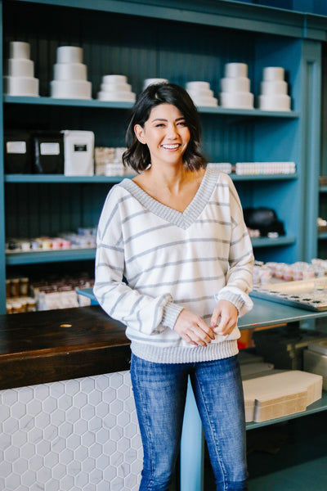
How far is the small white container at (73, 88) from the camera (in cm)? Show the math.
Opposite edges: (50, 88), (91, 90)
Actual size ≈ 25.1 cm
Size in the image = √((91 − 50)² + (90 − 88)²) = 41 px
Focal length ≈ 580 px
Depth = focal length × actual size ÷ size in the image = 580 × 25.1 ÷ 41 = 355.1 cm
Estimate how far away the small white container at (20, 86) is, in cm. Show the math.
Opposite edges: (5, 86), (39, 87)
Actual size ≈ 19.8 cm
Size in the image = √((39 − 5)² + (87 − 86)²) = 34 px
Depth = focal length × actual size ÷ size in the image = 580 × 19.8 ÷ 34 = 337.8 cm
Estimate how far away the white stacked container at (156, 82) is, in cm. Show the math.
Opposite edges: (142, 88), (167, 80)
Actual size ≈ 17.6 cm
Size in the image = √((167 − 142)² + (88 − 80)²) = 26 px
Depth = focal length × actual size ÷ size in the image = 580 × 17.6 ÷ 26 = 392.6 cm
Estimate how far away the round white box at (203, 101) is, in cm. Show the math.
Opposite edges: (193, 101), (217, 102)
Actual size ≈ 16.7 cm
Size in the image = √((217 − 193)² + (102 − 101)²) = 24 px
Depth = focal length × actual size ÷ size in the image = 580 × 16.7 ÷ 24 = 403.6 cm
